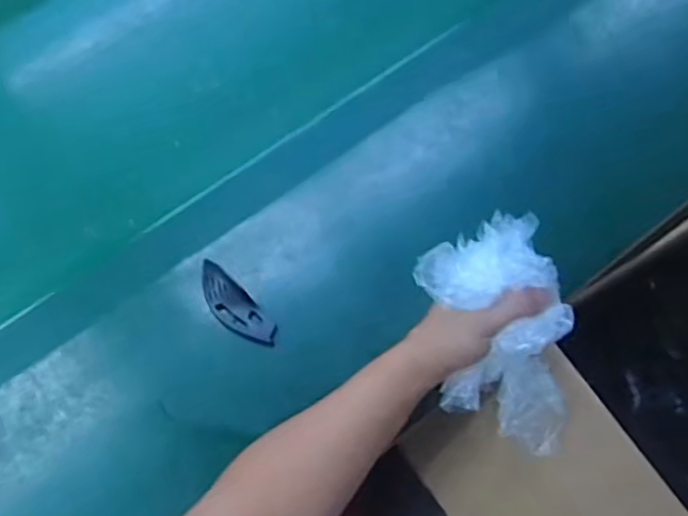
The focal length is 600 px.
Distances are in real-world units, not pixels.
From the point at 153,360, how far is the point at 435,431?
27.9 cm

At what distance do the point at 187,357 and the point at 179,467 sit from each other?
0.312 feet

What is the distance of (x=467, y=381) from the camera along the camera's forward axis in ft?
1.661

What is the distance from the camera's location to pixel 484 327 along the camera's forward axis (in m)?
0.488

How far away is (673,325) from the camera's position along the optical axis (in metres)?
0.758

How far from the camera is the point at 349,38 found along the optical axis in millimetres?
678

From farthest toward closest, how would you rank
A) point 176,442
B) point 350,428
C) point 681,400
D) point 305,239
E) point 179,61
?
point 681,400
point 179,61
point 305,239
point 176,442
point 350,428

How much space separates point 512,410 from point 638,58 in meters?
0.469

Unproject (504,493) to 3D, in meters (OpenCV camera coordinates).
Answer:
(0.149, 0.220, 0.579)

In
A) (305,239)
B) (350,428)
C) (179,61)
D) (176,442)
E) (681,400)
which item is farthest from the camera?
(681,400)

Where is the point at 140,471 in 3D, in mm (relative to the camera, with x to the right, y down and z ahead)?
(-178, 187, 514)

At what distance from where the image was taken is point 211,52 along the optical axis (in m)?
0.657

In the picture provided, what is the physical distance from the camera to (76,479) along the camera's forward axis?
19.91 inches

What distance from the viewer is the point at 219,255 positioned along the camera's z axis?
570mm

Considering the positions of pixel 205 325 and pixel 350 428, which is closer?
pixel 350 428

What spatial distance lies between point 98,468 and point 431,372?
11.76 inches

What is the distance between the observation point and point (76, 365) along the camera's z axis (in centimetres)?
53.5

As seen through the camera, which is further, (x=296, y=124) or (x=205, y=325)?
(x=296, y=124)

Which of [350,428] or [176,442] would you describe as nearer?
[350,428]

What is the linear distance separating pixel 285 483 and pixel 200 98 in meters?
0.407

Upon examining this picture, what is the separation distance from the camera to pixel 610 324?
0.740 m

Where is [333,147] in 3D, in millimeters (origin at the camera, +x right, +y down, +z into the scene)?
(-11, -112, 612)

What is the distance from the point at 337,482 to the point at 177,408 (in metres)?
0.167
